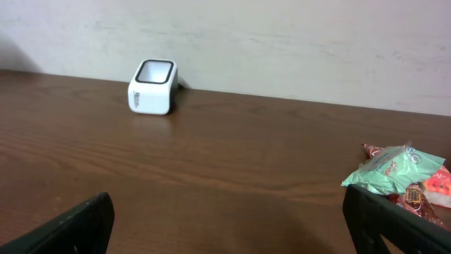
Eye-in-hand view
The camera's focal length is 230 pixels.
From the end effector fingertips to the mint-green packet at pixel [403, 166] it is 34.0 centimeters.
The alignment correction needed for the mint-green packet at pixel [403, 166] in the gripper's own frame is 25.3 centimeters to the right and 11.3 centimeters down.
